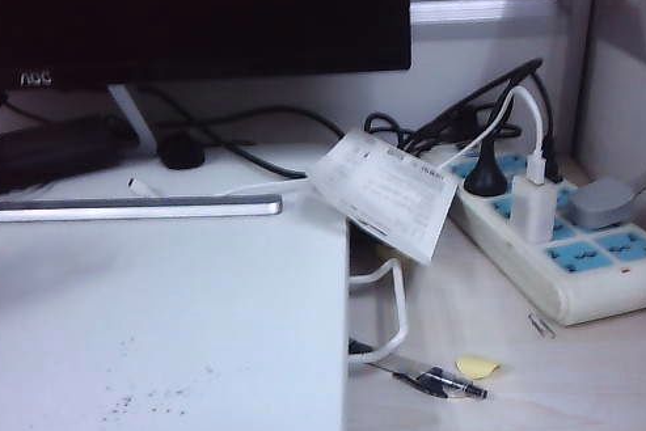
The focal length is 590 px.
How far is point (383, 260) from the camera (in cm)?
42.9
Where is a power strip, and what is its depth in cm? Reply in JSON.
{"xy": [586, 274], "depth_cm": 38.4}
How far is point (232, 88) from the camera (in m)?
0.566
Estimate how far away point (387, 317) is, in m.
0.405
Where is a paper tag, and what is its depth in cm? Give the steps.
Pixel: (393, 194)
Edge pixels: (324, 156), (443, 223)
Size in the image = sqrt((443 - 324)^2 + (223 - 156)^2) = 137 px
Actual size: about 10.4 cm
Depth = focal length * actual size / size in the image = 590 * 10.4 / 137 = 44.8 cm
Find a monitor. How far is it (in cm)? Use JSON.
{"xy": [26, 18], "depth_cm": 41.3}
